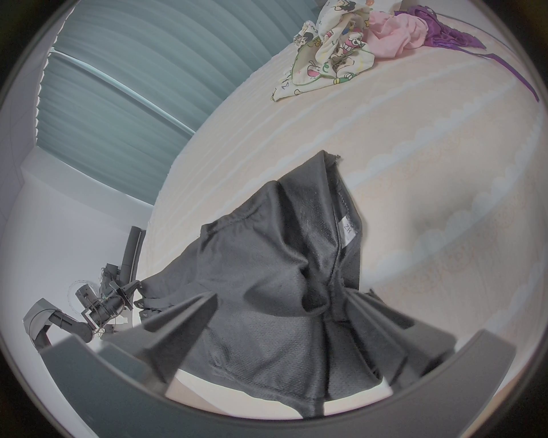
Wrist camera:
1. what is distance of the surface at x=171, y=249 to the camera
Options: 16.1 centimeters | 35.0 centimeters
35.0 centimeters
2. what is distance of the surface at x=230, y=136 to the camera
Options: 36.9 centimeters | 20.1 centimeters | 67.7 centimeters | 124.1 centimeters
36.9 centimeters
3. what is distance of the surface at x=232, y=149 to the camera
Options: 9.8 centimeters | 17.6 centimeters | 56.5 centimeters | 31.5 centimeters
31.5 centimeters
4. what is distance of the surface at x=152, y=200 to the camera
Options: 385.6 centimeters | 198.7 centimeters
198.7 centimeters
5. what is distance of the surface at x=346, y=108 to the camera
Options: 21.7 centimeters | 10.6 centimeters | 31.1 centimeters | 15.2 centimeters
15.2 centimeters
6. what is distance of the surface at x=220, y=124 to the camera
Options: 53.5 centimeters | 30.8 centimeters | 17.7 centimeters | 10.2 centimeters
53.5 centimeters
